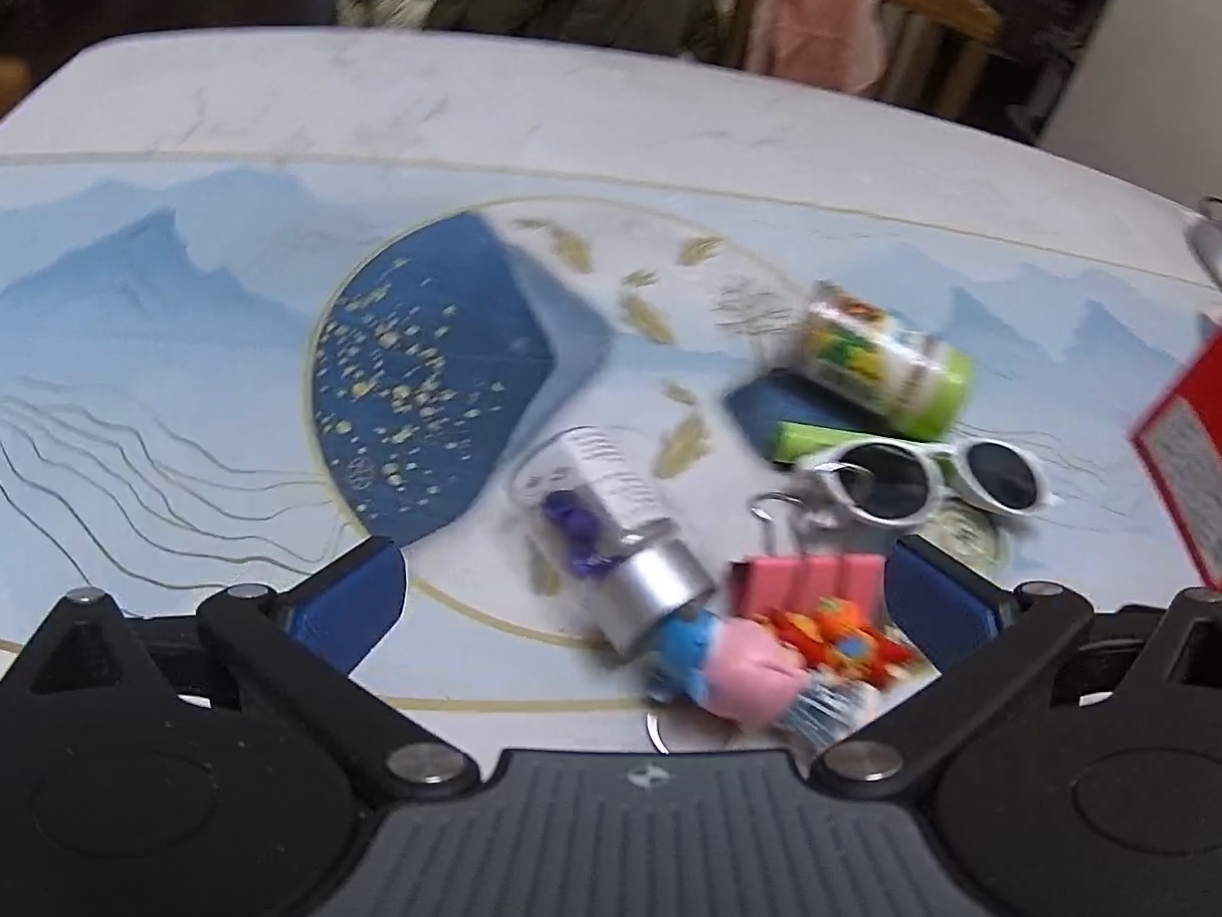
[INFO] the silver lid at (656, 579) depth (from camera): 21 cm
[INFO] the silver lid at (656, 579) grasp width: 2 cm
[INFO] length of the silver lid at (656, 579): 4 cm
